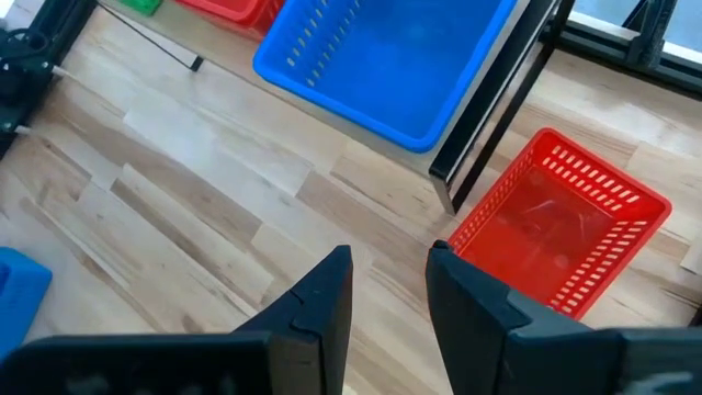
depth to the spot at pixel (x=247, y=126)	17.7 in
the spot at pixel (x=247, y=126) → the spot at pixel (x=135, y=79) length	8.3 in
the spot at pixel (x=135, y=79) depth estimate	20.1 in
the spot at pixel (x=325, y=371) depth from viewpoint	2.4 in
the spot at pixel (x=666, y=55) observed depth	12.8 in
